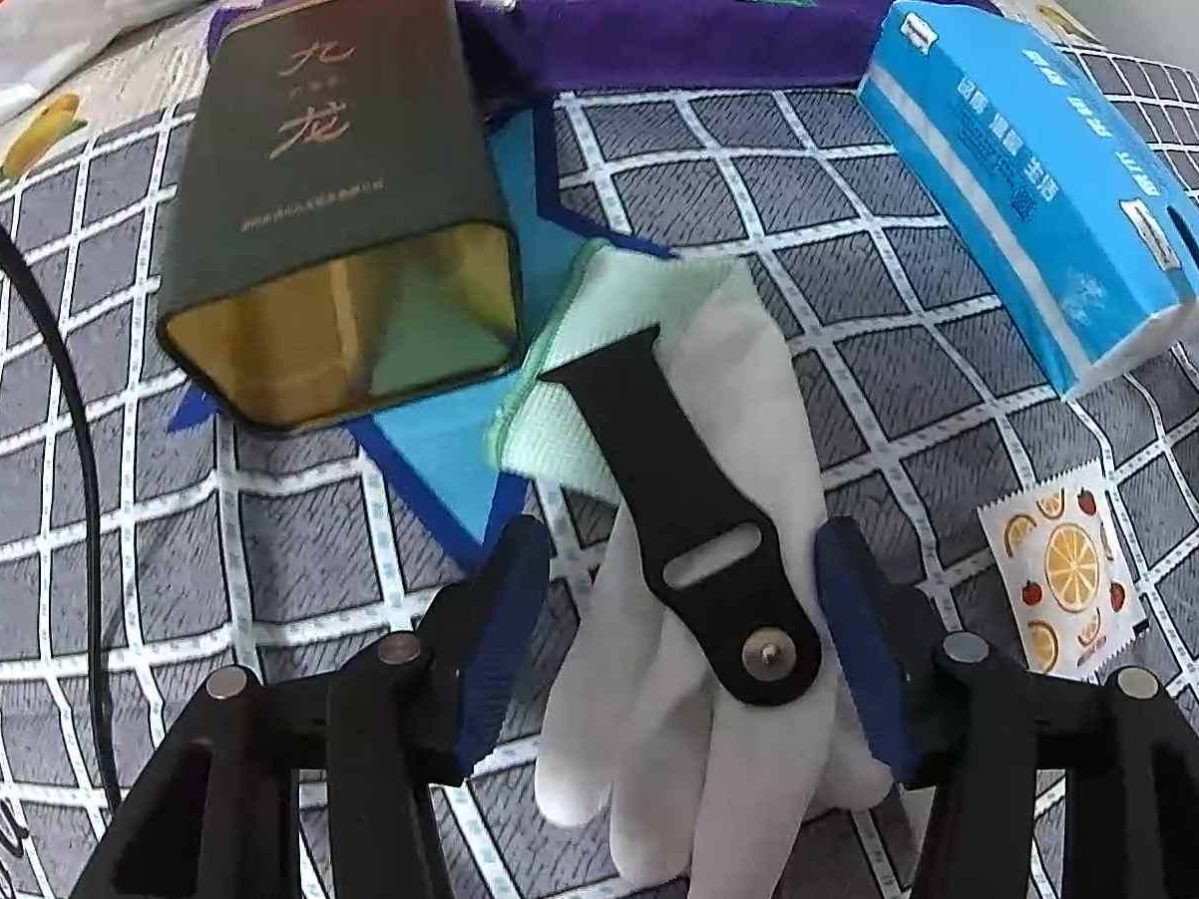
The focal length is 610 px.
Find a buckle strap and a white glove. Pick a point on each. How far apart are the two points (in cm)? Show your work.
Buckle strap: pixel (682, 509), depth ~ 12.7 cm
White glove: pixel (742, 729), depth ~ 10.4 cm
Offset across the image ~ 4.2 cm
Depth offset = 12.7 - 10.4 = 2.3 cm
Straight-line distance = sqrt(offset across the image**2 + depth offset**2) = sqrt(4.2**2 + 2.3**2) = 4.8 cm
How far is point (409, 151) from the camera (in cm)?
11.0
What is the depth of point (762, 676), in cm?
10.6
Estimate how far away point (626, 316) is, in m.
0.156
